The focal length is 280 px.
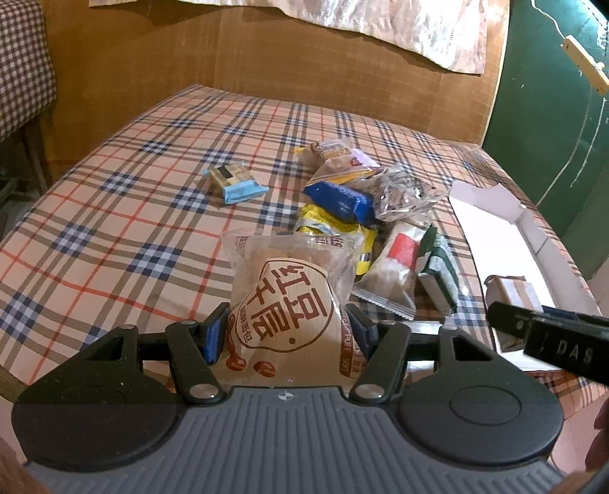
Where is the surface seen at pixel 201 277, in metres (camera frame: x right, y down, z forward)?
(-0.074, 0.032, 0.213)

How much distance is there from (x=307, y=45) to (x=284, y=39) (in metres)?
0.068

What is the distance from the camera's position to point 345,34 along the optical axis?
0.645 meters

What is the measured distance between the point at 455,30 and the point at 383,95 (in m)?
0.378

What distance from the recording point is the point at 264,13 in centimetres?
59.3

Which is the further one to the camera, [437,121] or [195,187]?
[437,121]

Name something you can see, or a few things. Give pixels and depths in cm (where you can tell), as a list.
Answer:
- small light-blue snack (238, 182): 30.1 cm
- green-and-white pack (438, 274): 20.3 cm
- yellow packet (335, 232)
- clear crinkly bag (404, 190)
- blue packet (339, 198): 25.7 cm
- plaid tablecloth (126, 228): 23.7 cm

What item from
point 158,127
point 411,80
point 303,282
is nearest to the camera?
point 303,282

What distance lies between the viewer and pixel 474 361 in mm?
61

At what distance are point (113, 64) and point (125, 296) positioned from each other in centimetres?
88.0

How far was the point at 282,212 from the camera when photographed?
0.965 ft

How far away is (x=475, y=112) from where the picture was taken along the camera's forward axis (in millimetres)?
794

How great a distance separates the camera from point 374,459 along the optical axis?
3.7cm

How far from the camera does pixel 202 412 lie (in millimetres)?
49

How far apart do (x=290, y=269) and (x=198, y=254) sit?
0.139m

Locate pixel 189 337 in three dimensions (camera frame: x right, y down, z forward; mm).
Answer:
(-35, 33, 85)

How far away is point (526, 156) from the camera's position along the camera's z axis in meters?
0.674

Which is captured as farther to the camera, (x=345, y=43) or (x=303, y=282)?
(x=345, y=43)
